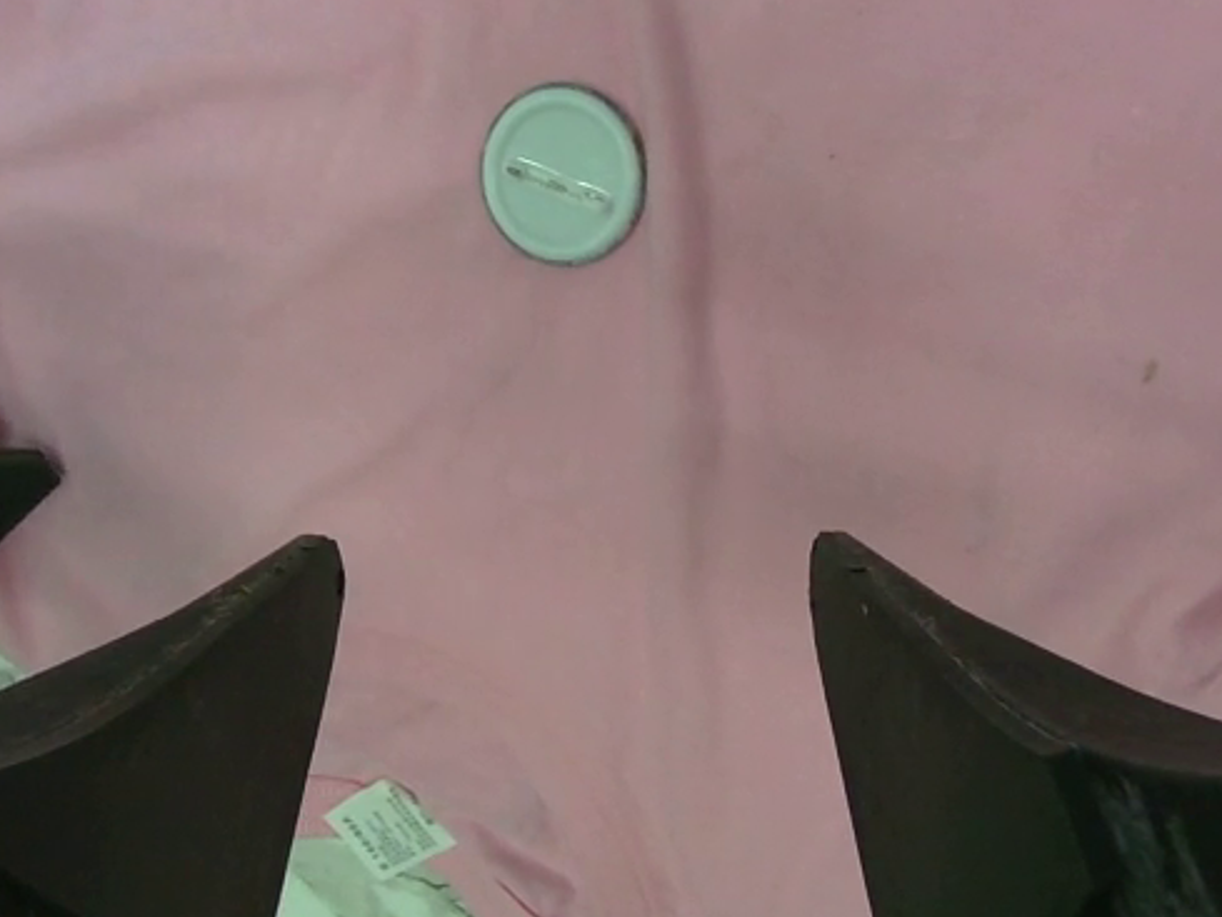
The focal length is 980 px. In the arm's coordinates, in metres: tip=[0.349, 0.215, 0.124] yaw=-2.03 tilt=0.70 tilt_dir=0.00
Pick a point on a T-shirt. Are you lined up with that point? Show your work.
T-shirt: pixel (1008, 276)
Spot straight below the gripper: (734, 404)
Gap right in the image ≈ 0.061 m
Gap up in the image ≈ 0.034 m
Image right, in the arm's axes = (cos(yaw), sin(yaw)) = (cos(-2.03), sin(-2.03)) = (-0.443, -0.896)
Image up, in the arm's axes = (-sin(yaw), cos(yaw)) = (0.896, -0.443)
Move = gap right × image right + gap up × image up = 0.061 × (-0.443, -0.896) + 0.034 × (0.896, -0.443) = (0.003, -0.070) m
New position = tip + move = (0.349, 0.215) + (0.003, -0.070) = (0.352, 0.145) m
Length of the move = √(0.003² + (-0.070)²) = 0.070 m
Lined up (within 0.02 m)? 0.070 ≥ 0.02, so no
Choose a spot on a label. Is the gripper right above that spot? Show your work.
Label: pixel (386, 825)
Spot straight below the gripper: (734, 404)
Gap right in the image ≈ -0.114 m
Gap up in the image ≈ -0.151 m
Image right, in the arm's axes = (cos(yaw), sin(yaw)) = (cos(-2.03), sin(-2.03)) = (-0.443, -0.896)
Image up, in the arm's axes = (-sin(yaw), cos(yaw)) = (0.896, -0.443)
Move = gap right × image right + gap up × image up = -0.114 × (-0.443, -0.896) + (-0.151) × (0.896, -0.443) = (-0.085, 0.169) m
New position = tip + move = (0.349, 0.215) + (-0.085, 0.169) = (0.264, 0.384) m
Length of the move = √((-0.085)² + 0.169²) = 0.189 m
Lined up (within 0.02 m)? 0.189 ≥ 0.02, so no
